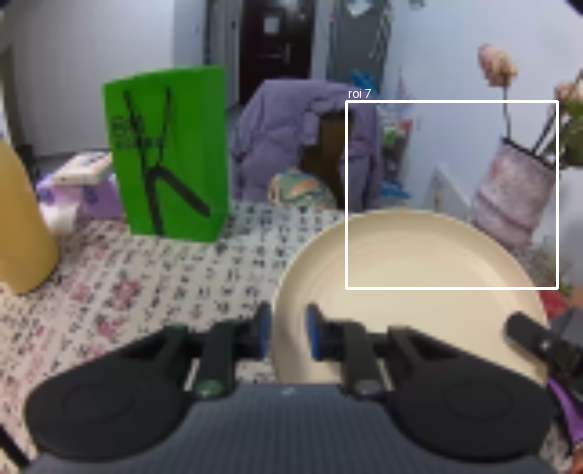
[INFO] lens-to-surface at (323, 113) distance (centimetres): 93.7
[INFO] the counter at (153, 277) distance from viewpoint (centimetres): 37.6
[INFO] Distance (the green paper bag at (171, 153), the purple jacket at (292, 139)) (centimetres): 70.8
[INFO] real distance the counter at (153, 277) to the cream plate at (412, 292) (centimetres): 35.3
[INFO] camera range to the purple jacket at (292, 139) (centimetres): 98.4
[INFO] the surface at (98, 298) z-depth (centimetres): 33.2
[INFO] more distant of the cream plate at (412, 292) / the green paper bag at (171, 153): green paper bag
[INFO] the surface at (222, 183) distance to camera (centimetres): 45.0
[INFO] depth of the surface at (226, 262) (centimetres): 41.2
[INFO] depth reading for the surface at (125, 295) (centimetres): 34.5
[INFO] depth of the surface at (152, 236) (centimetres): 44.8
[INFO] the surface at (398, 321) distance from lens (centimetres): 18.0
